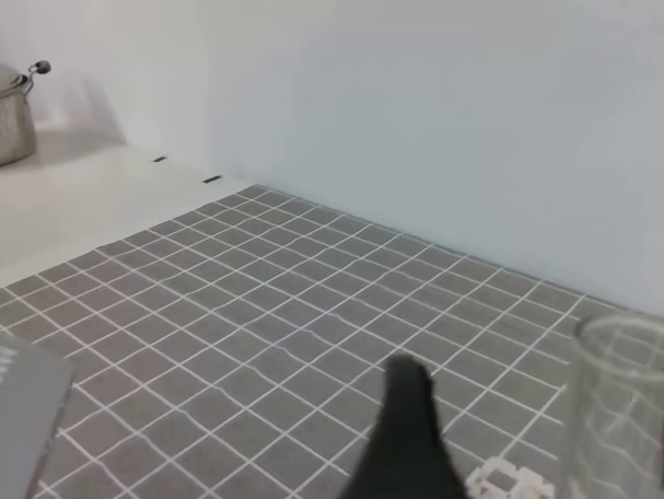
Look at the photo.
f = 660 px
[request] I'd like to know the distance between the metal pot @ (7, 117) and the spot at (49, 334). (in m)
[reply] roughly 0.646 meters
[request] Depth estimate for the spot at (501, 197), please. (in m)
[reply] roughly 0.750 meters
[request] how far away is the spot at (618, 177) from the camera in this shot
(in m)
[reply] roughly 0.654 meters
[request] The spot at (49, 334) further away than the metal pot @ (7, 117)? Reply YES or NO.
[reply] NO
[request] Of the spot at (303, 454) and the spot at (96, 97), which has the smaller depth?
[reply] the spot at (303, 454)
